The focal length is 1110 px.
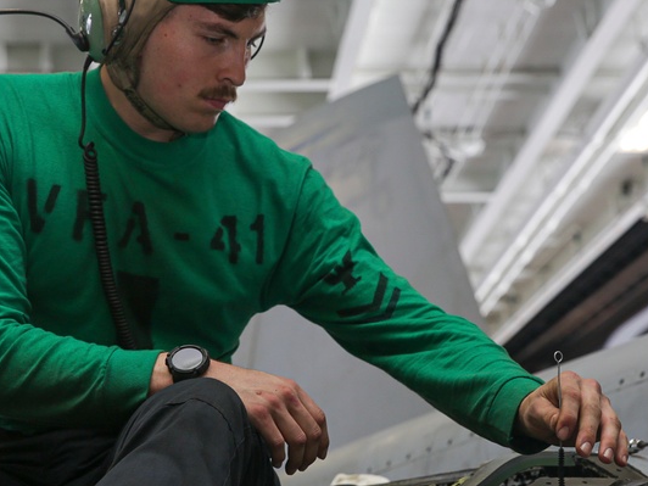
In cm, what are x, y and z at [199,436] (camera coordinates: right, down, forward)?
(-14, 22, 126)

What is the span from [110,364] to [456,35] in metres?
7.04

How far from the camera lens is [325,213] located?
1.89 m

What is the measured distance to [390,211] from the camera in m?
4.16

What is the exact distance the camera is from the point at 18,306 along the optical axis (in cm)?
149

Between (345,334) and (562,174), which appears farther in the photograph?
(562,174)

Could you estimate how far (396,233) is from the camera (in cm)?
411

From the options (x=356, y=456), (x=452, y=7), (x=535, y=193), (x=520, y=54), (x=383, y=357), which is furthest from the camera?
(x=535, y=193)

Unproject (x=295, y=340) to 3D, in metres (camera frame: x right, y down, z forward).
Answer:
(-0.10, 0.35, 3.98)

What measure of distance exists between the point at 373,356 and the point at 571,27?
6.88 metres

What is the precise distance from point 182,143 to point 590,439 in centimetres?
77

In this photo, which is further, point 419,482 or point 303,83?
point 303,83

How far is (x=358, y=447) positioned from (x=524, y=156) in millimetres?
5767

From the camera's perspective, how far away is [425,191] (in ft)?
13.7

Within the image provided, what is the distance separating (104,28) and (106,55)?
1.9 inches

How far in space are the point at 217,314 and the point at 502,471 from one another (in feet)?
1.63

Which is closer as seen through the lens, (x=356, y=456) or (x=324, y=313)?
(x=324, y=313)

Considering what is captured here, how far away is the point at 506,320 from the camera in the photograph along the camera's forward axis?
14.2 meters

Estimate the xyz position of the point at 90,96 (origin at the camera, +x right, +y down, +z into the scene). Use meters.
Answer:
(-0.37, -0.23, 1.77)

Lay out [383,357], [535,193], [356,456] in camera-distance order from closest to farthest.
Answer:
[383,357] → [356,456] → [535,193]

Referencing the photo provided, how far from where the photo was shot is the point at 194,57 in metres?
1.67

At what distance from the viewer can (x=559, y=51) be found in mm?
8610

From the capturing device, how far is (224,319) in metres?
1.75
